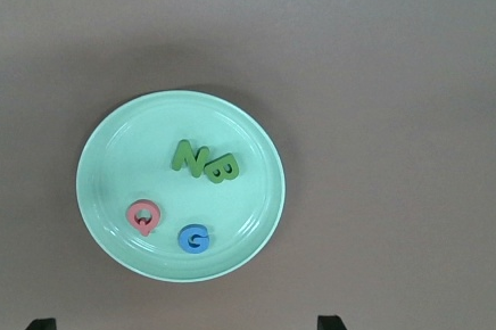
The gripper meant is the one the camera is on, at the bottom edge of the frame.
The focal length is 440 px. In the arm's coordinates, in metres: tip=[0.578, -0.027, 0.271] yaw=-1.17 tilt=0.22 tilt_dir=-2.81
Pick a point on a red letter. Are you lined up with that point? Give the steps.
Red letter: pixel (143, 219)
Where the gripper would land: (206, 133)
Gap right in the picture ~ -0.064 m
Gap up in the picture ~ -0.090 m
Picture right, in the arm's axes = (cos(yaw), sin(yaw)) = (cos(-1.17), sin(-1.17)) = (0.390, -0.921)
Picture up, in the arm's axes = (-sin(yaw), cos(yaw)) = (0.921, 0.390)
Move = gap right * picture right + gap up * picture up = -0.064 * (0.390, -0.921) + (-0.090) * (0.921, 0.390) = (-0.108, 0.024) m
Target = tip + move = (0.578, -0.027) + (-0.108, 0.024) = (0.470, -0.003) m
Length of the move = sqrt((-0.108)**2 + 0.024**2) = 0.111 m
Lined up (within 0.02 m)? 0.111 >= 0.02, so no
